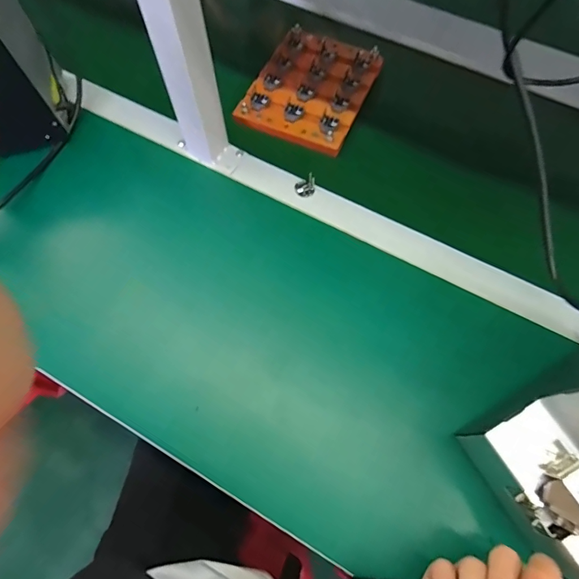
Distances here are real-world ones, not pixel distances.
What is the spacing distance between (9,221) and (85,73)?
0.40 m

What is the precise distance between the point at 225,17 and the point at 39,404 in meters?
1.33

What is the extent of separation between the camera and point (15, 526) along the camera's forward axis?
93.9cm

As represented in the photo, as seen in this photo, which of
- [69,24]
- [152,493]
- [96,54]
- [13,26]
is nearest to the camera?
[13,26]

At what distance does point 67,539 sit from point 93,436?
224 millimetres

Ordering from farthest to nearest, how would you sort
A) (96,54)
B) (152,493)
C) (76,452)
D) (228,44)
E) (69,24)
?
(228,44) → (76,452) → (96,54) → (69,24) → (152,493)

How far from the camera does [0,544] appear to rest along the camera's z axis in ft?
3.01

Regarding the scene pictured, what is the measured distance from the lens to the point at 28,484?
97.0 cm

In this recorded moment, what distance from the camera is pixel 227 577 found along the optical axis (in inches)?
17.77

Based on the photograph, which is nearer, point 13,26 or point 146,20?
point 146,20

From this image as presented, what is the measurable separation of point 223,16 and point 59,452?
1.42 meters

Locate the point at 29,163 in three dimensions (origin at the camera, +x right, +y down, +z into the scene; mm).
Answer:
(-312, -152, 496)

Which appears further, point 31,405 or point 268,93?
point 31,405

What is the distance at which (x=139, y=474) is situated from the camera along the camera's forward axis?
559 mm

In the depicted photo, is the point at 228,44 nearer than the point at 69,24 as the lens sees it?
No

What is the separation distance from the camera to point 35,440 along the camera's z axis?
101.2cm

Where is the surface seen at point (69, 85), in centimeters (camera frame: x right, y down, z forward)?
(-29.0, -26.9, 54.4)

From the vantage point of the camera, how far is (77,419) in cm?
103.9

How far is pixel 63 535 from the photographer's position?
0.94 metres

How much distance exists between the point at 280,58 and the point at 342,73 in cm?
9.0

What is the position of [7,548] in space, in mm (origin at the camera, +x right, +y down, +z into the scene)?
(-625, 573, 913)

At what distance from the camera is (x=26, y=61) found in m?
0.44

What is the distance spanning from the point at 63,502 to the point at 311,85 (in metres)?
1.04
